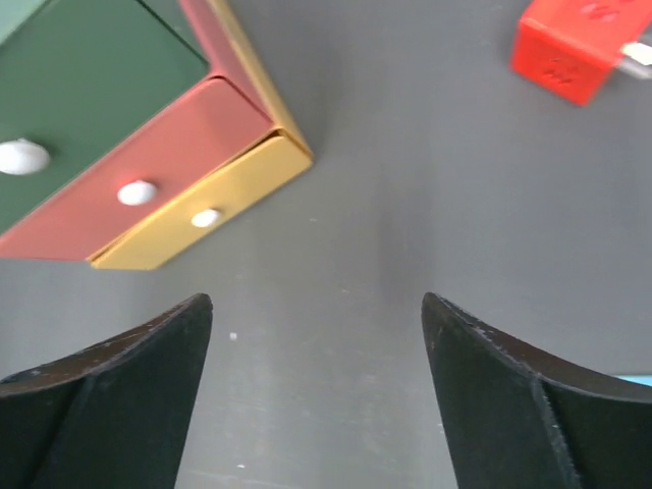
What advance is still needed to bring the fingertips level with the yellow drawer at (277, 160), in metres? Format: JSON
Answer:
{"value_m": 0.159}
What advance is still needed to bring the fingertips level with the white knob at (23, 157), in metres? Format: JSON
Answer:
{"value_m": 0.066}
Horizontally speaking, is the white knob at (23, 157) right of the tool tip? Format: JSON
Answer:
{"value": false}
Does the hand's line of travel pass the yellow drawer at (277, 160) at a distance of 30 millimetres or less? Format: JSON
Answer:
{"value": false}
